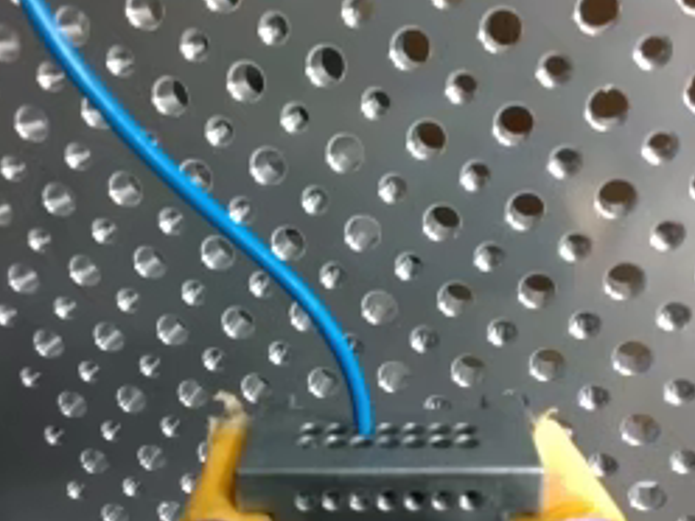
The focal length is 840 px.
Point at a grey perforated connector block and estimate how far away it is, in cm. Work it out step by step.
Pixel: (430, 480)
Edge pixels: (238, 476), (541, 469)
Size in pixels = √((541 - 238)² + (476 - 469)²) = 303 px
Real size ≈ 4.0 cm
Depth = focal length × real size / size in pixels = 840 × 4.0 / 303 = 11.1 cm
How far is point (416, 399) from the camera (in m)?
0.224
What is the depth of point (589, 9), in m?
0.177
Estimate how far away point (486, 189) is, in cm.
19.6
